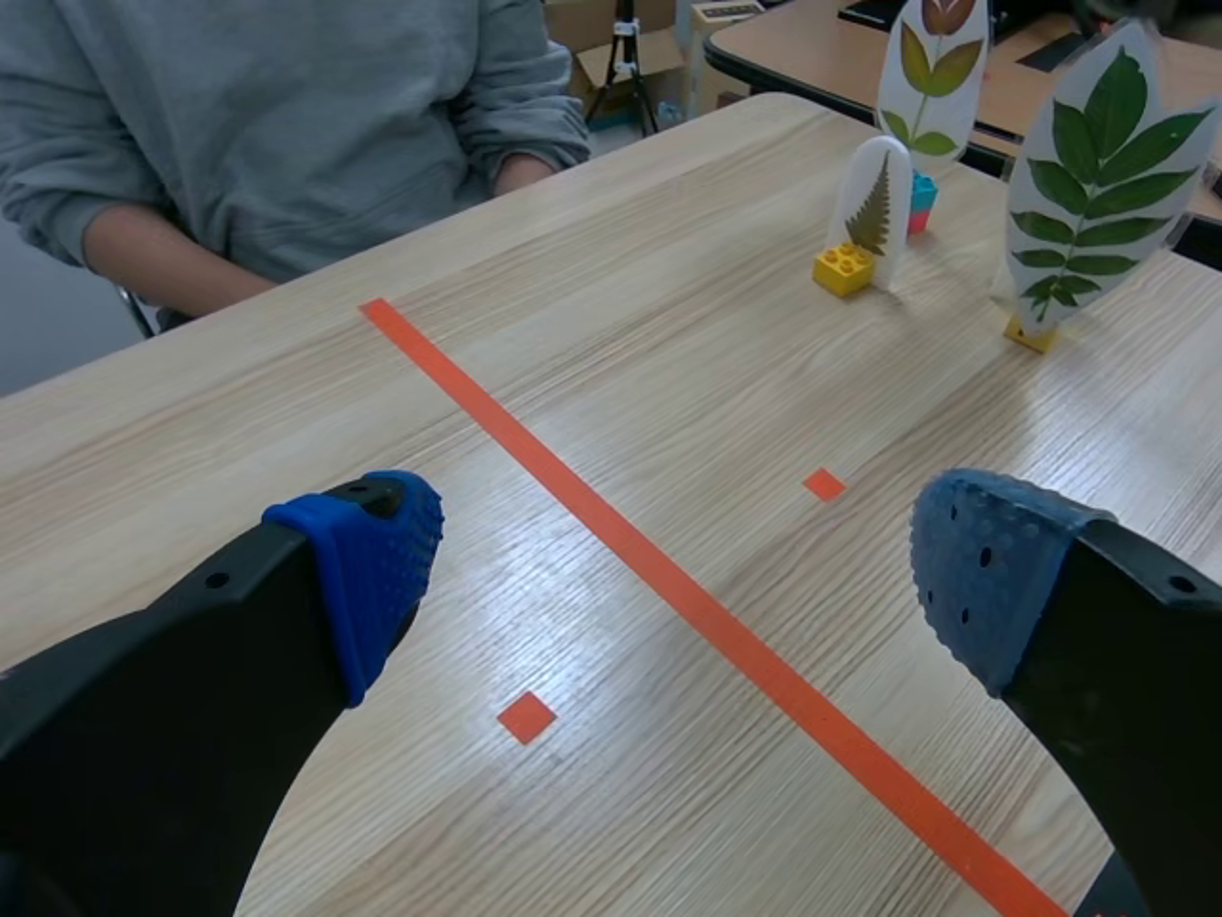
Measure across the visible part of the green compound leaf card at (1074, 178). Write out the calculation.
Actual size ≈ 9.9 cm
Opposite edges: (1024, 143), (1163, 241)
Size in the image = √((1163 - 1024)² + (241 - 143)²) = 170 px
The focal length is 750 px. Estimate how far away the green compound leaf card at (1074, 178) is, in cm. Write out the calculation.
Distance from the camera = focal length × actual size / size in the image = 750 × 9.9 / 170 = 43.7 cm
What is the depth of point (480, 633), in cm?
37.6
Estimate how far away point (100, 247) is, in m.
0.669
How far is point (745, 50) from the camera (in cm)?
89.2
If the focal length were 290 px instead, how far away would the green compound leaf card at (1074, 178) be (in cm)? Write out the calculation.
Distance from the camera = focal length × actual size / size in the image = 290 × 9.9 / 170 = 16.9 cm
